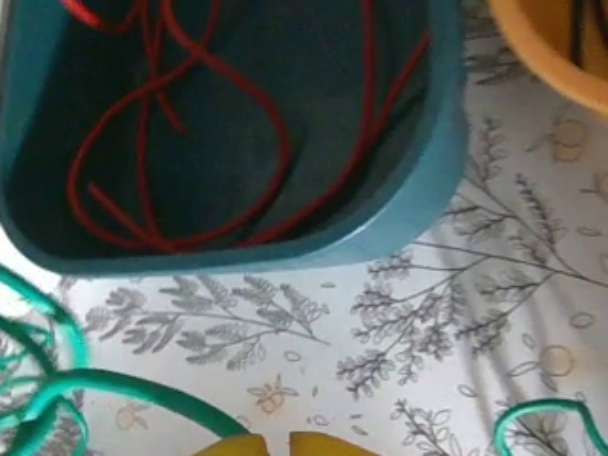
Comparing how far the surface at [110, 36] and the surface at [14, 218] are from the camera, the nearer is the surface at [14, 218].
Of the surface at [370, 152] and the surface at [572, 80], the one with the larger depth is the surface at [370, 152].
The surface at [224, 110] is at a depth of 28.9cm.
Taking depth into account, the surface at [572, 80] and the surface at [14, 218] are 17.6cm apart.
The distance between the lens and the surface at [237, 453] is 8.5cm.
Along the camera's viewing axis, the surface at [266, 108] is 27.8cm out.
